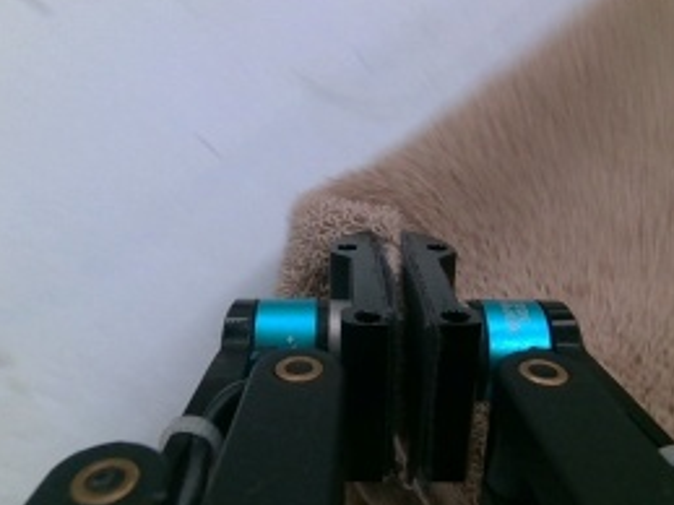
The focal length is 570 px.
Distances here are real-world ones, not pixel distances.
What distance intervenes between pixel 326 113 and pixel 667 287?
0.373 ft

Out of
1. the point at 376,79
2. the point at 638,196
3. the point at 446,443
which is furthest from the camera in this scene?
the point at 376,79

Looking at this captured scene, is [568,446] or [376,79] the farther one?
[376,79]

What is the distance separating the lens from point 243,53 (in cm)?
20.2

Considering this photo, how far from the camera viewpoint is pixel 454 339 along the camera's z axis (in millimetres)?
80

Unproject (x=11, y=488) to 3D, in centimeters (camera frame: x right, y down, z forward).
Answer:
(-7.3, 5.3, 12.5)

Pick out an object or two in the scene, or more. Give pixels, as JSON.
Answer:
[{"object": "towel", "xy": [355, 219]}]

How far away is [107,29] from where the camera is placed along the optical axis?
20.6 centimetres

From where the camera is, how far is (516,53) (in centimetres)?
20.9

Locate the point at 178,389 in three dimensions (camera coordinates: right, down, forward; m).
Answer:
(-0.039, 0.034, 0.139)

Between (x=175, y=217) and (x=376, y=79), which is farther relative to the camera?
(x=376, y=79)

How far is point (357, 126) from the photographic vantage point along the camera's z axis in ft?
0.611

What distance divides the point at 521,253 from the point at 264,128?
0.293 ft

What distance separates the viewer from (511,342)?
0.269 feet

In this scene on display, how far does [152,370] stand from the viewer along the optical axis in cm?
14.1

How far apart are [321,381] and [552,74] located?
0.541 feet

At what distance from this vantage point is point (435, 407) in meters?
0.083
